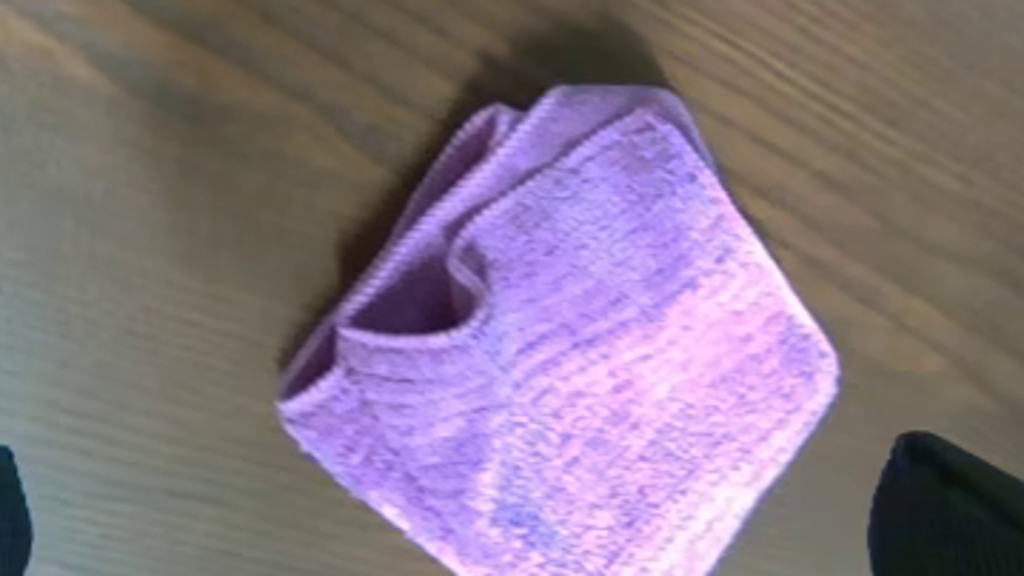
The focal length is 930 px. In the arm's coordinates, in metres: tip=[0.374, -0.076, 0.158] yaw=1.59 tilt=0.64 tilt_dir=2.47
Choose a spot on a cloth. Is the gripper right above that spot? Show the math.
Cloth: pixel (560, 383)
Spot straight below the gripper: (158, 292)
Gap right in the picture ≈ 0.107 m
Gap up in the picture ≈ -0.026 m
Picture right, in the arm's axes = (cos(yaw), sin(yaw)) = (cos(1.59), sin(1.59)) = (-0.019, 1.000)
Picture up, in the arm's axes = (-sin(yaw), cos(yaw)) = (-1.000, -0.019)
Move = gap right * picture right + gap up * picture up = 0.107 * (-0.019, 1.000) + (-0.026) * (-1.000, -0.019) = (0.024, 0.107) m
Goal = tip + move = (0.374, -0.076) + (0.024, 0.107) = (0.398, 0.031) m
Distance to move = sqrt(0.024^2 + 0.107^2) = 0.110 m
Lined up (within 0.02 m)? 0.110 >= 0.02, so no
